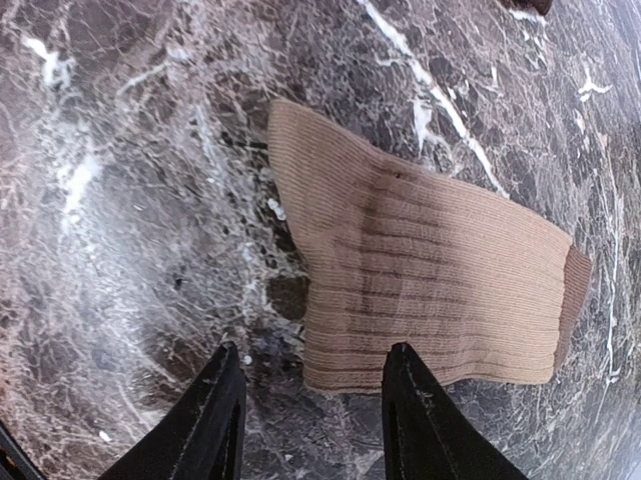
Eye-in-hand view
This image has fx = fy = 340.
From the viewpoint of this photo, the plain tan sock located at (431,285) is 4 inches away.
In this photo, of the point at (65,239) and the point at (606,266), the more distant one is the point at (606,266).
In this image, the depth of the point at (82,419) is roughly 4 inches.
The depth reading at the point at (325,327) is 4 inches.
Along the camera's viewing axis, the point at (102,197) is 4 inches out.
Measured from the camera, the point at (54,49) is 3 inches away.
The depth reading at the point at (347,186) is 4 inches.
